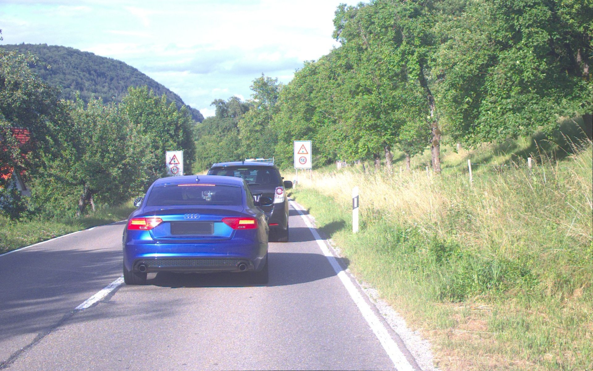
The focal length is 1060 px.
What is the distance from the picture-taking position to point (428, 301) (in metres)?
11.3

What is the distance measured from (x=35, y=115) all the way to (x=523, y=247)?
2272 cm

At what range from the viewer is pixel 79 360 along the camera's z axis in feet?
27.4

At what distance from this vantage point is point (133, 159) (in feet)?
180

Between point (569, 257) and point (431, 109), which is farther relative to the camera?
point (431, 109)

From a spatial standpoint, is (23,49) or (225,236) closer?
(225,236)

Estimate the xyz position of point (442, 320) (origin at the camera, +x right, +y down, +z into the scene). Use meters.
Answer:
(1.37, 1.27, 9.77)

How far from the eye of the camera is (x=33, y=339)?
923cm

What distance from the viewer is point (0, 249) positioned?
19674 millimetres

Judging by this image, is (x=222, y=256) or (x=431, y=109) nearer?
(x=222, y=256)

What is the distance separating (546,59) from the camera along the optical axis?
29.6 meters

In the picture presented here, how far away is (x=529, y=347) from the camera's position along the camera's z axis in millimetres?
8410

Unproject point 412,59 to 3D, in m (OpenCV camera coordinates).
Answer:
(3.94, -4.05, 35.31)

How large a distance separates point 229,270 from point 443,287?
249 cm

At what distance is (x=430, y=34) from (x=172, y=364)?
91.1 feet

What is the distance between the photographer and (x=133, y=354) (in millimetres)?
8610

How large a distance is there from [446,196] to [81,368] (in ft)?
51.7

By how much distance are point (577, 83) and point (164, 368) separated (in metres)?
25.1

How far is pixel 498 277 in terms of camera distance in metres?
12.1

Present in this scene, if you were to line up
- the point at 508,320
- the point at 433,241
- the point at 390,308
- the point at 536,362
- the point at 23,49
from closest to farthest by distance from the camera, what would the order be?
the point at 536,362, the point at 508,320, the point at 390,308, the point at 433,241, the point at 23,49

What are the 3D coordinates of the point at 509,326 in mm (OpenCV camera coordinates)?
(1898, 1267, 9326)

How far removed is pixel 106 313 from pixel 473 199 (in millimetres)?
13395

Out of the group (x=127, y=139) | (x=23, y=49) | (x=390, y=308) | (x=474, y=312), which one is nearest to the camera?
(x=474, y=312)
